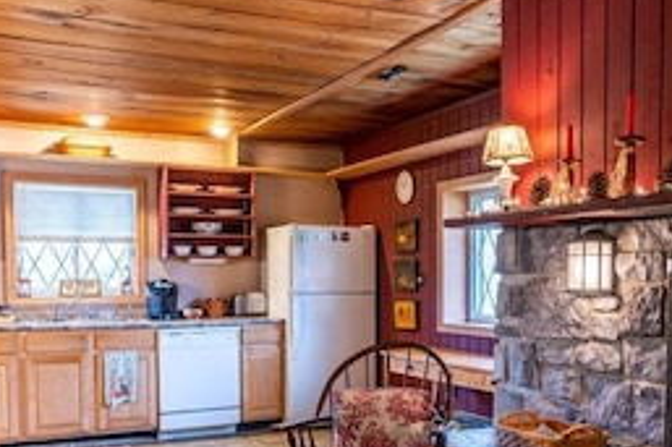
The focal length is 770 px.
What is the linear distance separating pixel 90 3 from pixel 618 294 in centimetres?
255

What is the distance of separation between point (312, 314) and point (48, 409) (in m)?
2.06

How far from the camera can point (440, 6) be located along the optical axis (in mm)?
3538

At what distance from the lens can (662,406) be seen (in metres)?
2.41

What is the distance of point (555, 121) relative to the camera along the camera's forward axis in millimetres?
2952

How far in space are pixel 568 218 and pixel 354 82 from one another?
2.38 meters

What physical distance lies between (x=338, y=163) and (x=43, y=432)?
11.1 ft

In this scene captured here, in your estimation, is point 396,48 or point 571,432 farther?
point 396,48

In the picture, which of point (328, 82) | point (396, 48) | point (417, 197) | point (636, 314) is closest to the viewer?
point (636, 314)

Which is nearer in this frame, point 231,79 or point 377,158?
point 231,79

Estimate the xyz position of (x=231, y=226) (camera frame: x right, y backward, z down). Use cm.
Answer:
(-89, -664, 4)

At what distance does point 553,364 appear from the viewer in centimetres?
287

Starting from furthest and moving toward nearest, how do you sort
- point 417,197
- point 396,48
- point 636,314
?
point 417,197, point 396,48, point 636,314

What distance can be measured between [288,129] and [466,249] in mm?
1878

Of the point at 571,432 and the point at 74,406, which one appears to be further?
the point at 74,406

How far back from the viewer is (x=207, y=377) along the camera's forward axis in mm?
5834

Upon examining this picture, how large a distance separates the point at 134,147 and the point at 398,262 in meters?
2.38

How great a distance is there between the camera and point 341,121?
19.9 ft

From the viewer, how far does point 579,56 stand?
2859 mm

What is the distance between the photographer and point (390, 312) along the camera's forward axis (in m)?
6.16

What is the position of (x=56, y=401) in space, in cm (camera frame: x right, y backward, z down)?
(-198, -543, 128)

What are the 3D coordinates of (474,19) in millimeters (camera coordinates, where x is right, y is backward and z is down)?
(656, -3667, -942)

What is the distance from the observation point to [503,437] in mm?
2763
